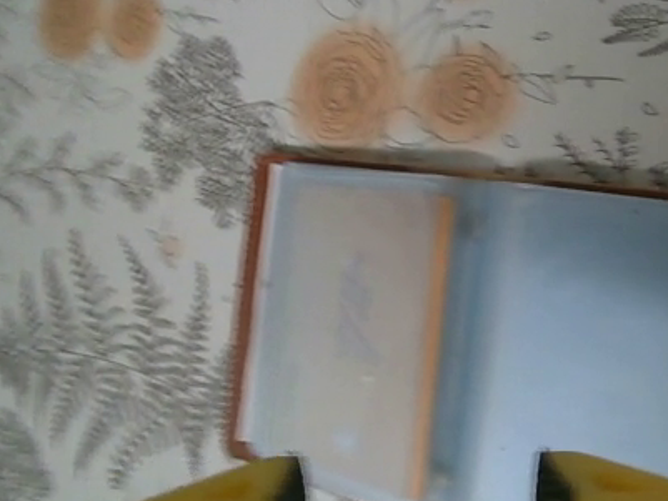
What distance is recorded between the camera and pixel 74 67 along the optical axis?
0.284 m

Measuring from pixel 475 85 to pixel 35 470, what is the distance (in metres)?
0.249

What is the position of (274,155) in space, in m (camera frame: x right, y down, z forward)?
(-0.020, -0.032, 0.221)

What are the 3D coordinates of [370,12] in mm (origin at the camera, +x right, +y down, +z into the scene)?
(12, -75, 203)

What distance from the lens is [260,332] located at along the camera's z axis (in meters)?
0.222

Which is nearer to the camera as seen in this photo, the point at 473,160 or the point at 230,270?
the point at 473,160

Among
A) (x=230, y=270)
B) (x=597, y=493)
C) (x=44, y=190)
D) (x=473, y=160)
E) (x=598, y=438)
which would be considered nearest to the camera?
(x=597, y=493)

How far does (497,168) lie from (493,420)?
0.069 metres

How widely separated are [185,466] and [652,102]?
0.201 metres

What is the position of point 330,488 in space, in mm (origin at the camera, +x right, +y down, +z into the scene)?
(-1, 72, 198)

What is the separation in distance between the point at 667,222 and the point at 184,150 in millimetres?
171

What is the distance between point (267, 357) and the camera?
218 mm

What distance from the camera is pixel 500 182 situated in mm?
169

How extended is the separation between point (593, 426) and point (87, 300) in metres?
0.207

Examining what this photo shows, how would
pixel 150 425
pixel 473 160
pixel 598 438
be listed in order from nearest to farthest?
pixel 598 438, pixel 473 160, pixel 150 425

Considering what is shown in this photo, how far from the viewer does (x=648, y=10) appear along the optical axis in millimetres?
156

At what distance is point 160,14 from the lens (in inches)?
10.06

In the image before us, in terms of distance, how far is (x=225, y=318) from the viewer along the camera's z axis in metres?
0.237

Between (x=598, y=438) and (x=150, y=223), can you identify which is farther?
(x=150, y=223)

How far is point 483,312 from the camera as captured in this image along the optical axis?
17.1 centimetres

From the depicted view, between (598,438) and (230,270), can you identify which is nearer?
(598,438)

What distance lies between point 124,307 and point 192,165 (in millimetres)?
65

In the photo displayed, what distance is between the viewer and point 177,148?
25.0cm
